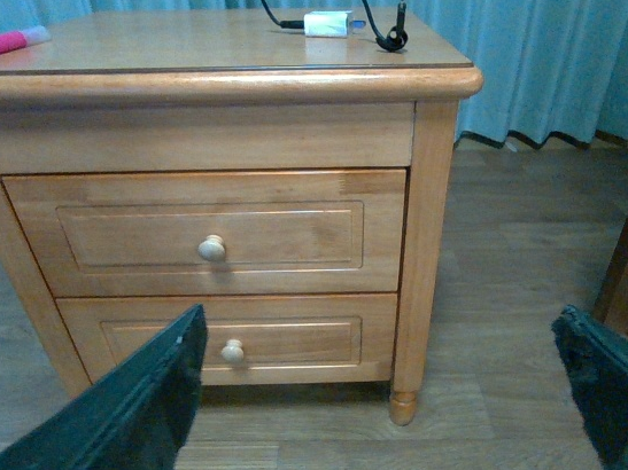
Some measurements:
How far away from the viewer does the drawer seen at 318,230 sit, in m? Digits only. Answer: 0.467
